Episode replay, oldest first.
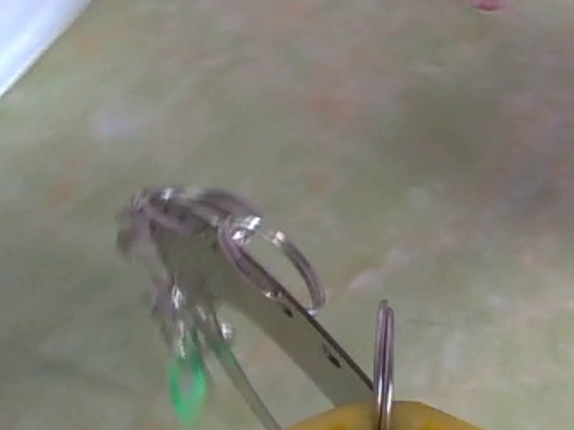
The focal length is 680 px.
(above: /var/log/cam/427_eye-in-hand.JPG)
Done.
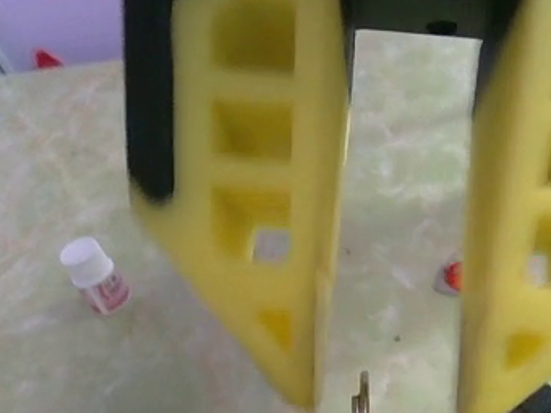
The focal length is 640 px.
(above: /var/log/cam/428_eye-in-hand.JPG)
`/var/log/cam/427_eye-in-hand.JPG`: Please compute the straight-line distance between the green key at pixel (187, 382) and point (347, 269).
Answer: 91 mm
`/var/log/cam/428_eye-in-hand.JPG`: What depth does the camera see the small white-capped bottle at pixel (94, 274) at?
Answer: 433 mm
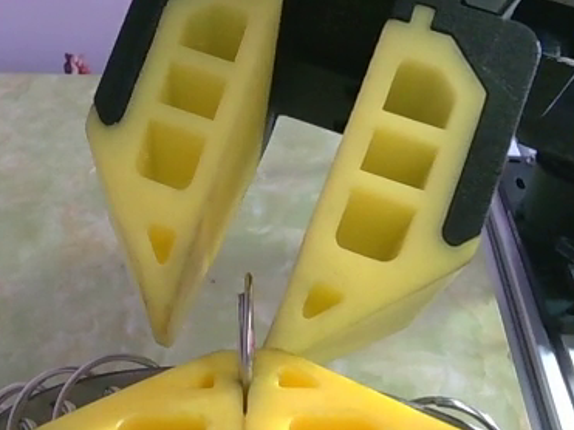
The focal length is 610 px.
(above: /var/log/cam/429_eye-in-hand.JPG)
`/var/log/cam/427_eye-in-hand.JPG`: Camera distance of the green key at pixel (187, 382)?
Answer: 293 mm
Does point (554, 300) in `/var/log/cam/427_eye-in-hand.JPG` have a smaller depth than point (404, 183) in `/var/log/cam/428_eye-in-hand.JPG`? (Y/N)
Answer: Y
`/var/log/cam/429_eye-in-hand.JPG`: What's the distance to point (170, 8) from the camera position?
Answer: 105 mm
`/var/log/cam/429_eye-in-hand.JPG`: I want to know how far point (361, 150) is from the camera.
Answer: 100 mm
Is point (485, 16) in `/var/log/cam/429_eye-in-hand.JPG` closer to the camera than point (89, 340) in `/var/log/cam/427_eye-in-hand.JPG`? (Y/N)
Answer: Y
